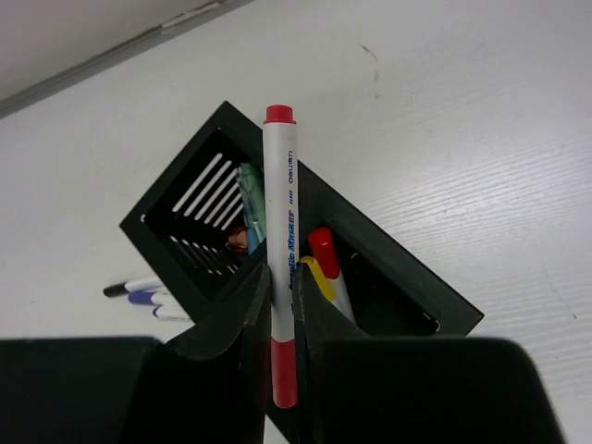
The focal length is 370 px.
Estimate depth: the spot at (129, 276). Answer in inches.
15.0 inches

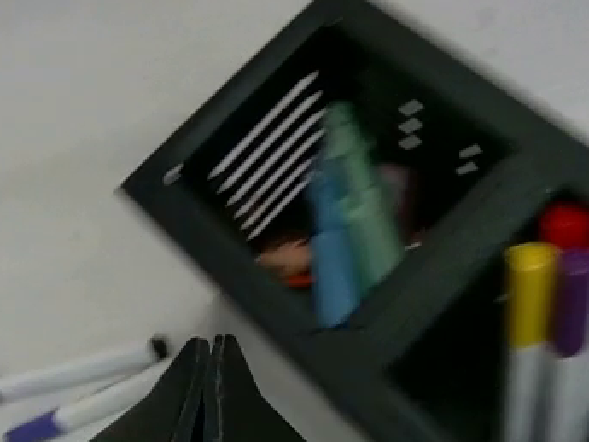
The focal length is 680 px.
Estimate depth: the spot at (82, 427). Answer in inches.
12.3 inches

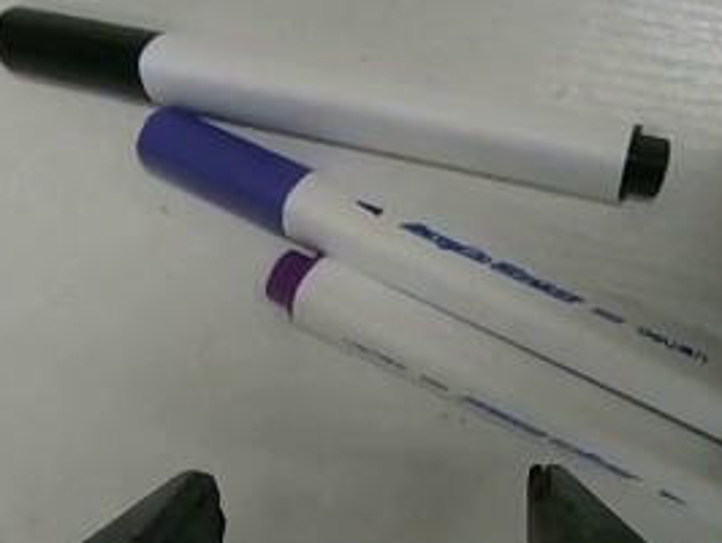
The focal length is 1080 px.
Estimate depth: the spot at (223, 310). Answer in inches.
7.8 inches

